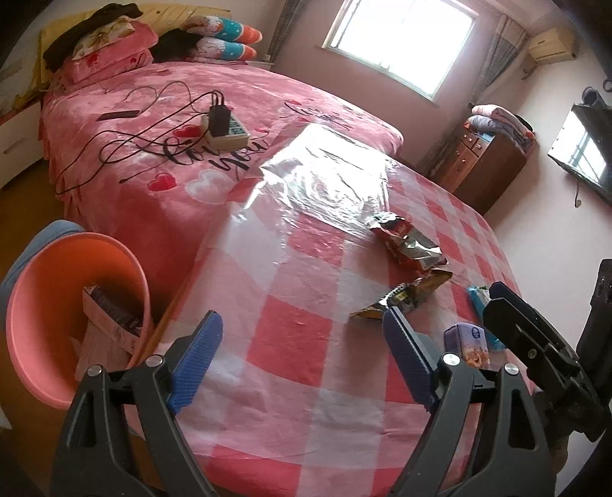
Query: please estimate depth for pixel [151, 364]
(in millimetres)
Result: 63
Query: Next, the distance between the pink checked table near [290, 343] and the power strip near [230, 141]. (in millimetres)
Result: 477
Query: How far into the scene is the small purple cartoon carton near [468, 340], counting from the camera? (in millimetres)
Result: 178
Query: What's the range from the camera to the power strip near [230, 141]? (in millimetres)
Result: 478
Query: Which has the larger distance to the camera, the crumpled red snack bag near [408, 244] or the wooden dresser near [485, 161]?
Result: wooden dresser
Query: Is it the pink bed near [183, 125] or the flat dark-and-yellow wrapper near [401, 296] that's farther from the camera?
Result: pink bed
